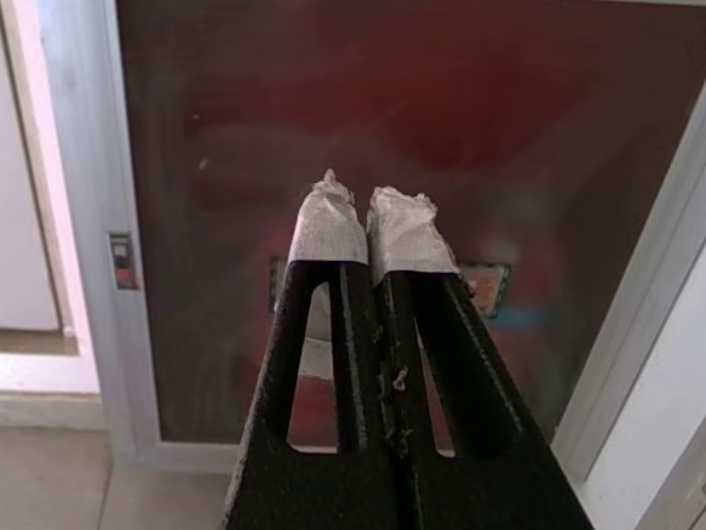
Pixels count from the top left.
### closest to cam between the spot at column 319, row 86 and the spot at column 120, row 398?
The spot at column 319, row 86.

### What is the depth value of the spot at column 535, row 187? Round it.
~82 centimeters.

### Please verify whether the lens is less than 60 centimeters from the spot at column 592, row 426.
No.

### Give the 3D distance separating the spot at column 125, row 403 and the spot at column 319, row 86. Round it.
~54 centimeters.

